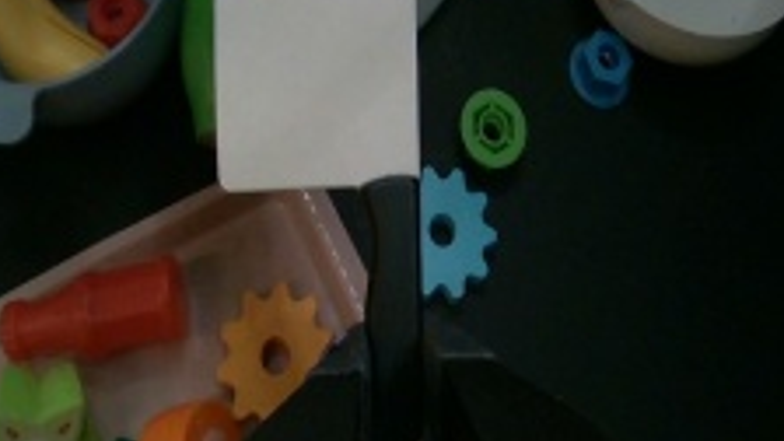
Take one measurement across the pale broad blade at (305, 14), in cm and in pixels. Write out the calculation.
Real size ≈ 4.2 cm
Edges: (215, 14), (414, 14)
Size in the image = 414 - 215 = 199 px
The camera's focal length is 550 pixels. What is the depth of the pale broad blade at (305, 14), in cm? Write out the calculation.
Depth = focal length × real size / size in the image = 550 × 4.2 / 199 = 11.6 cm
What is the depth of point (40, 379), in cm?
23.6
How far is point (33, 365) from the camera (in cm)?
24.3
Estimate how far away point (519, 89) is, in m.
0.319
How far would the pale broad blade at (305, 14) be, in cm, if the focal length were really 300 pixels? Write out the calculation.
Depth = focal length × real size / size in the image = 300 × 4.2 / 199 = 6.3 cm
